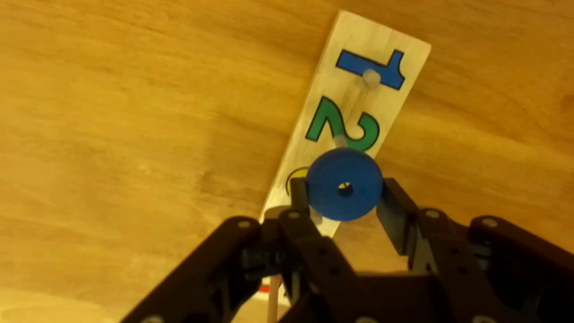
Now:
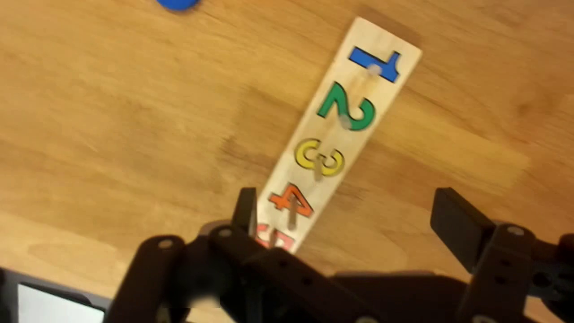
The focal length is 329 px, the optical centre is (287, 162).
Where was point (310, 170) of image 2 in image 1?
hidden
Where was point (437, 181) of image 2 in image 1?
[464, 197]
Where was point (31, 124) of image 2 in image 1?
out of view
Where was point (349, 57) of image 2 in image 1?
[336, 64]
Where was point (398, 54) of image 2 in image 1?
[400, 53]
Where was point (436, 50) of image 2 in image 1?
[450, 42]
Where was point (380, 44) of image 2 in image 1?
[375, 42]
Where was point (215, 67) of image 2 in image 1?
[172, 94]
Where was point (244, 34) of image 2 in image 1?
[200, 49]
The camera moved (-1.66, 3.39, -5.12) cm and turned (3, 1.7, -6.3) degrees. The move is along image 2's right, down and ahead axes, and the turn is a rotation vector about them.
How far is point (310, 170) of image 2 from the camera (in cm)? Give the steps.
Same point in image 1: hidden, so can't triangulate
Estimated depth ≈ 28.0 cm
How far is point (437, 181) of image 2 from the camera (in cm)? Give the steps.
Same point in image 1: (464, 197)
Lens distortion: small
Corrected for the turn = (464, 197) rotated by (-3, -1.7, 6.3) degrees = (447, 232)
Parallax in y = 232 - 181 = 51 px
Pixels from centre = 232 - 162 = 70 px
Depth = (focal length × move down - pixels from centre × move ahead) / parallax = (329 × 3.39 - 70 × (-5.12)) / 51 = (1115.31 - (-358.4)) / 51 = 1473.71 / 51 = 28.9 cm
